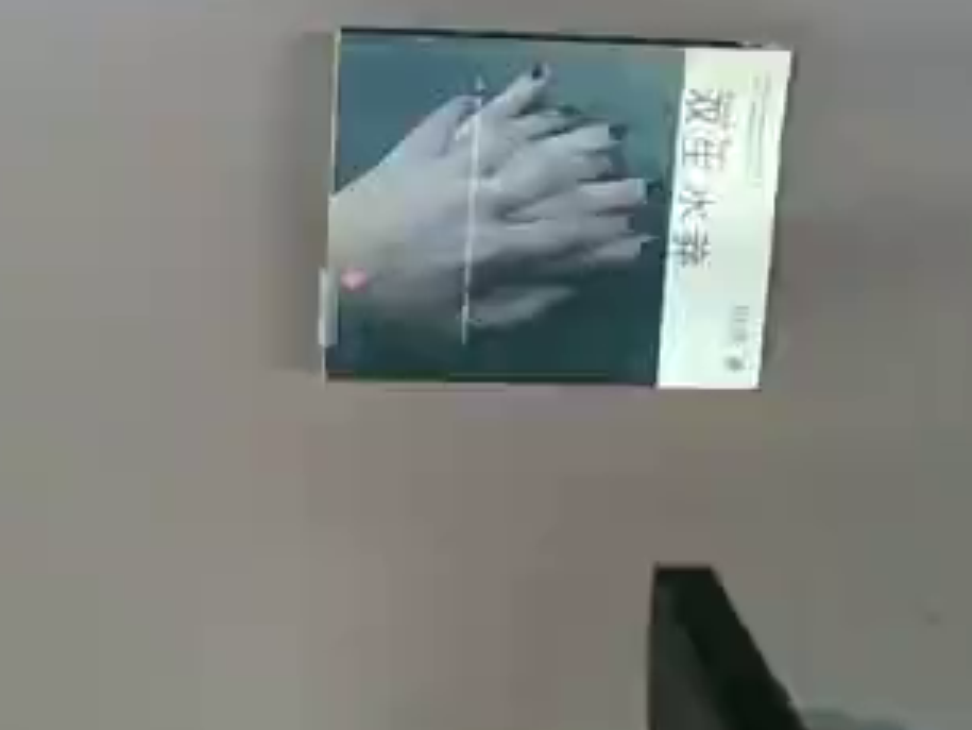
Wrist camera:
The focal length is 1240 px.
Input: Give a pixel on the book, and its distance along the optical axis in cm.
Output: (559, 208), 58 cm
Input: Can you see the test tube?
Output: no
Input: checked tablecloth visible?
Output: no
